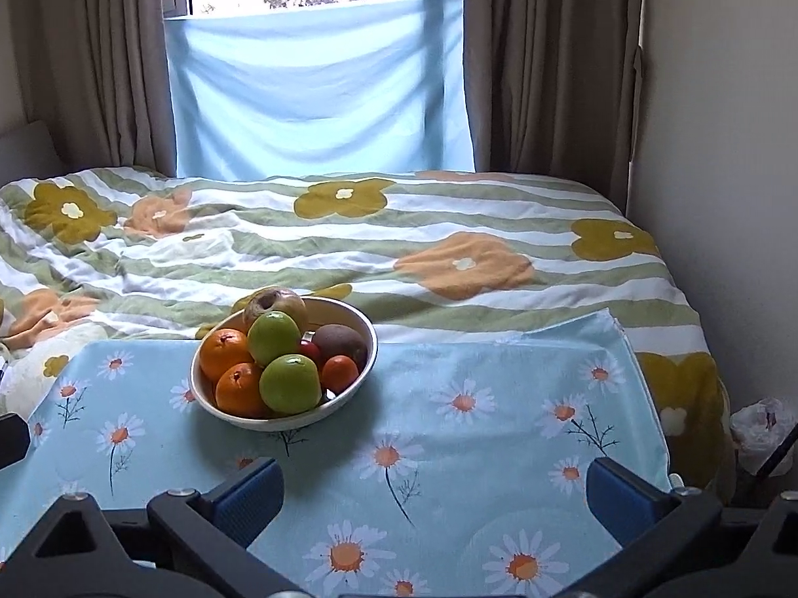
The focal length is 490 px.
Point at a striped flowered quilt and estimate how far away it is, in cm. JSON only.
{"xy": [70, 262], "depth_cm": 103.8}
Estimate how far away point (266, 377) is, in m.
0.406
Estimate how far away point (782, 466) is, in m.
0.689
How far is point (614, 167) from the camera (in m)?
1.439
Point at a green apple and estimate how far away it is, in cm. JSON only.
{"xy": [288, 386], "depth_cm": 40.3}
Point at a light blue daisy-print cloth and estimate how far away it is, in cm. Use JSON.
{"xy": [445, 483], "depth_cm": 39.9}
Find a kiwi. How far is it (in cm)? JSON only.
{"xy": [335, 338], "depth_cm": 48.7}
